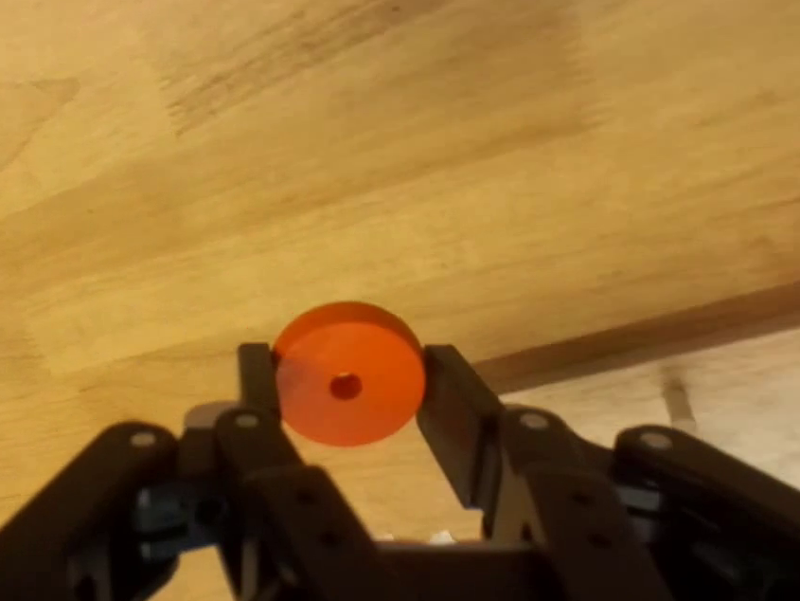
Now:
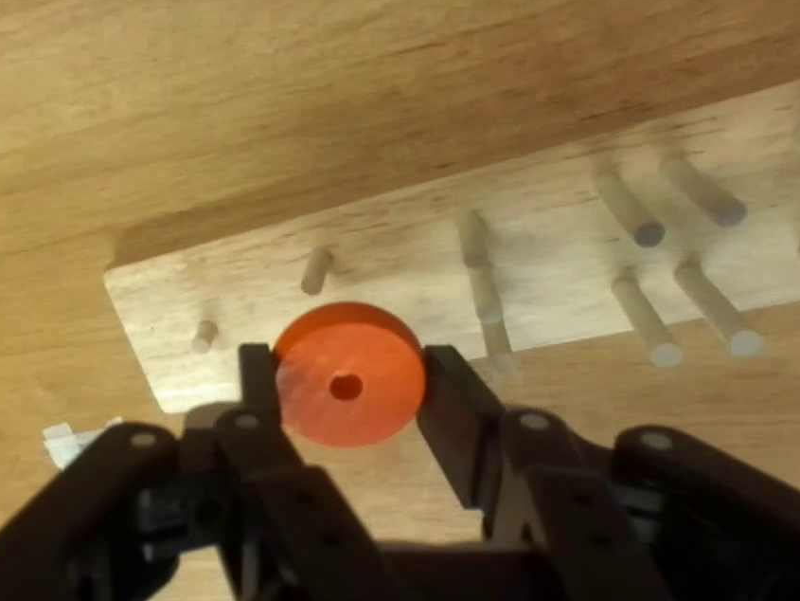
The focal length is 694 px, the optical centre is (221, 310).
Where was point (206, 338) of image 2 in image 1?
hidden
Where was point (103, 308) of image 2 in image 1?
hidden
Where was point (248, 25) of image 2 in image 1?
[608, 188]
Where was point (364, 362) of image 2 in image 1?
moved
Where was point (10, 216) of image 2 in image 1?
hidden
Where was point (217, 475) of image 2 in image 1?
on the gripper
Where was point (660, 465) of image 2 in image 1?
on the gripper
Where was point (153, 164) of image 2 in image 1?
[502, 306]
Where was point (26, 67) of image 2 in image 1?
[386, 230]
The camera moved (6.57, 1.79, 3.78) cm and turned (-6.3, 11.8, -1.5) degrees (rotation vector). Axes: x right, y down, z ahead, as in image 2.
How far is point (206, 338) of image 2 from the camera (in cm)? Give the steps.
Match in image 1: hidden, so can't triangulate
Estimated depth ≈ 21.5 cm
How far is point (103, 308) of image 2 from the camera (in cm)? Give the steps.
Match in image 1: hidden, so can't triangulate
Estimated depth ≈ 23.7 cm
